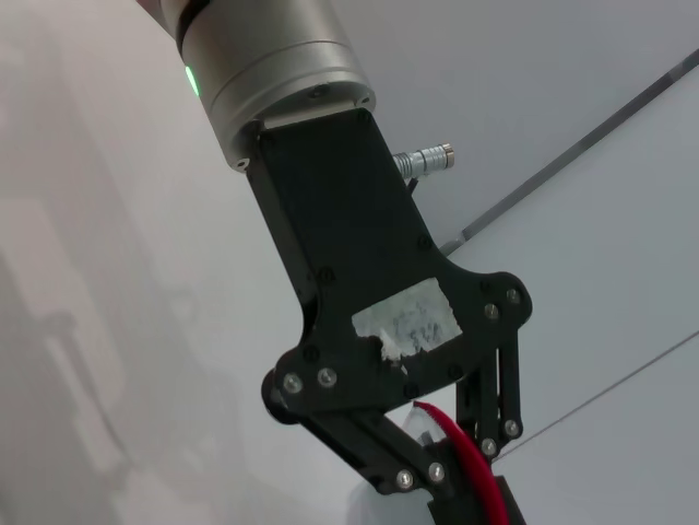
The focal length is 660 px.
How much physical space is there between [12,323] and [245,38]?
0.131m

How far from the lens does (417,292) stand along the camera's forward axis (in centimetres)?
17.7

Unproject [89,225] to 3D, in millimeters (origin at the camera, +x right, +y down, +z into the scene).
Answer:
(-120, -17, 300)

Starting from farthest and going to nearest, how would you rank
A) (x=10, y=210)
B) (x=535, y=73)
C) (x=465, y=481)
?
1. (x=535, y=73)
2. (x=10, y=210)
3. (x=465, y=481)

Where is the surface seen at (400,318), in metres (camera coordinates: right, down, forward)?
(0.011, 0.014, 0.173)

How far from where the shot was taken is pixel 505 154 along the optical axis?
0.682m

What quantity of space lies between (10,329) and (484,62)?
0.517 meters

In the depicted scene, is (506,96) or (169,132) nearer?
(169,132)

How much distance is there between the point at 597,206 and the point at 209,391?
0.440 metres

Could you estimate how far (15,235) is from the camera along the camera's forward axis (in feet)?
0.851

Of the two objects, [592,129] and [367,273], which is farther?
[592,129]

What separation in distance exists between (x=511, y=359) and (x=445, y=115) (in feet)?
1.696

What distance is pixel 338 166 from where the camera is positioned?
7.18 inches

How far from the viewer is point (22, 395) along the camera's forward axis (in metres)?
0.216

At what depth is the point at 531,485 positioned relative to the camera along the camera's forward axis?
494 mm

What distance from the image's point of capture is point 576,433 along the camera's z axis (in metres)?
0.492

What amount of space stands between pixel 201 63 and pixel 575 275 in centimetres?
46.3

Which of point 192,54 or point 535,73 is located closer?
point 192,54

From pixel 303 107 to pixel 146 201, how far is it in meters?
0.197

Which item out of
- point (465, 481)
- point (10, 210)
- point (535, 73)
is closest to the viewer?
point (465, 481)

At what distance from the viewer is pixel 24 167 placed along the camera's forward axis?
0.949 ft

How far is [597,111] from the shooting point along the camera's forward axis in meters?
0.647

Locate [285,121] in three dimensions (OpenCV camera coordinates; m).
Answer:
(-0.020, -0.039, 0.182)
